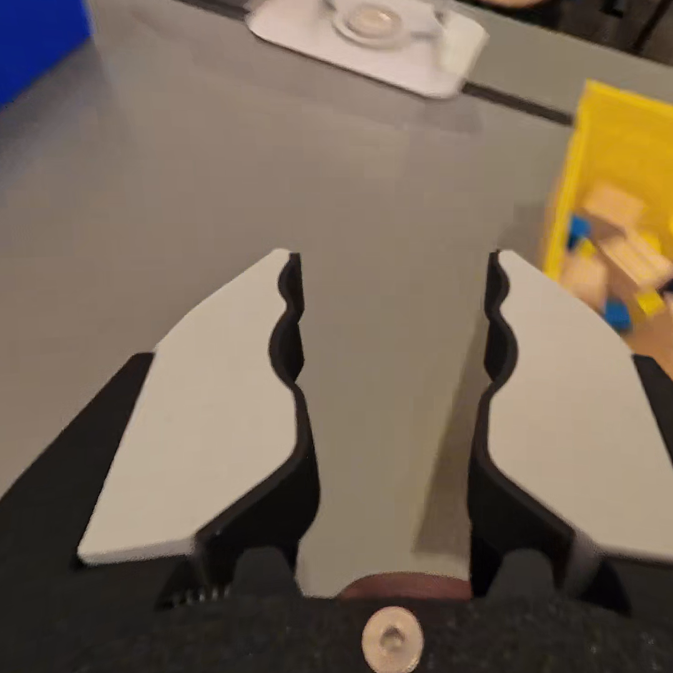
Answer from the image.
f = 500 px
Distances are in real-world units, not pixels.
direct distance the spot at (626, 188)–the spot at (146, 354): 39.3 cm.
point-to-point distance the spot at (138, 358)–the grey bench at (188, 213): 31.0 cm.
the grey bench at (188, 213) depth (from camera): 38.1 cm.
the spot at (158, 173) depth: 40.0 cm.
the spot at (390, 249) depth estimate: 37.3 cm.
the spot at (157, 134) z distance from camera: 42.1 cm.
